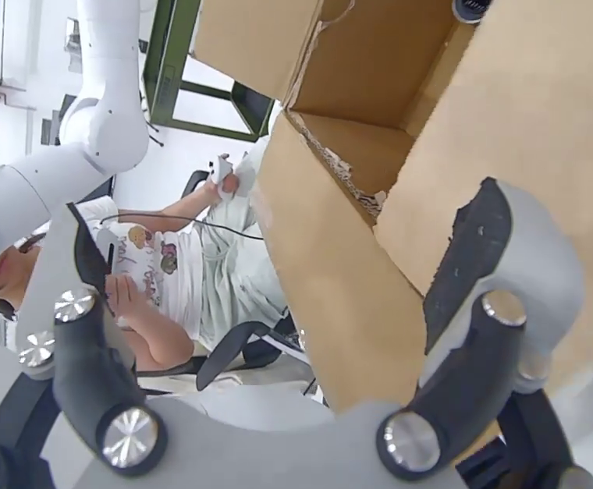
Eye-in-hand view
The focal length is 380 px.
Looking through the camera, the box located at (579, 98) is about 0.133 m away.
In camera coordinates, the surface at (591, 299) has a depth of 0.144 m.
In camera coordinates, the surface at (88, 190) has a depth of 0.513 m.
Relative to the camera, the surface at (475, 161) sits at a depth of 0.172 m.
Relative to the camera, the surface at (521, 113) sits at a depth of 0.151 m.
